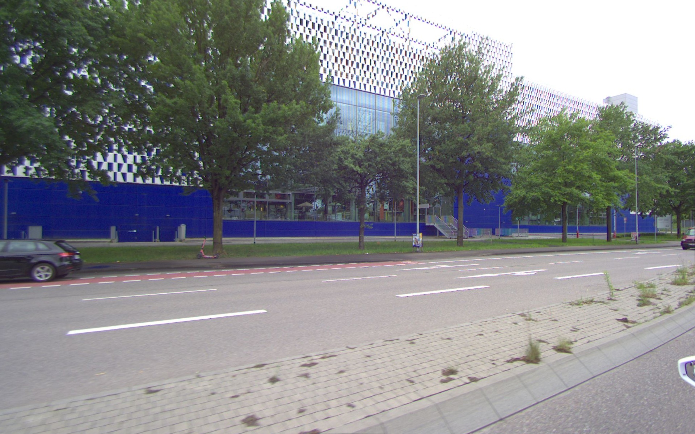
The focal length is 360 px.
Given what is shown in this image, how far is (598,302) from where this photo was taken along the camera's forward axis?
5981 mm

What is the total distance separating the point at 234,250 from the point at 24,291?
13.4 meters

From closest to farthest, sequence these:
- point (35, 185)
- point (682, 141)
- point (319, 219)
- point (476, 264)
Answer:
point (476, 264) < point (35, 185) < point (319, 219) < point (682, 141)

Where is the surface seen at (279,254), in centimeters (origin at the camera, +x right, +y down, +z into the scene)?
(-407, 194, 2054)

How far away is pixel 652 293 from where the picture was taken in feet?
22.6

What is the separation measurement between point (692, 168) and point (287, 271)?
64.5m

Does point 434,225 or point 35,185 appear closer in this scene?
point 35,185

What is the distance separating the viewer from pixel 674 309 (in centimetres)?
572

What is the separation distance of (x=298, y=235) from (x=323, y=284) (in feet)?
91.2

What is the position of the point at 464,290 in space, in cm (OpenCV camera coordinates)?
(267, 160, 835)

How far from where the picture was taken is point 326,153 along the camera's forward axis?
78.1 ft

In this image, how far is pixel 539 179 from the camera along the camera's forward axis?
3770 cm

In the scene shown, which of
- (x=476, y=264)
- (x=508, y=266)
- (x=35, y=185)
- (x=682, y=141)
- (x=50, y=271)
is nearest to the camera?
(x=50, y=271)

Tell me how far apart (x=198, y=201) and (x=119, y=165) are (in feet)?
22.7

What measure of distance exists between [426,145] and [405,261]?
49.8 ft

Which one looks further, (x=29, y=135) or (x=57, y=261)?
(x=29, y=135)

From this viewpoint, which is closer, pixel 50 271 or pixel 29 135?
pixel 50 271

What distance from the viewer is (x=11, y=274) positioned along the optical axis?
1149 centimetres

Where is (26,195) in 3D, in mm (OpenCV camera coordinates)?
(-25200, -1806, 27790)

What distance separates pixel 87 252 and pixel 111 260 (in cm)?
593

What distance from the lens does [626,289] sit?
737cm

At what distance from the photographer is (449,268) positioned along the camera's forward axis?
13.9m

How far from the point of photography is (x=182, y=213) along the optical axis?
109 feet
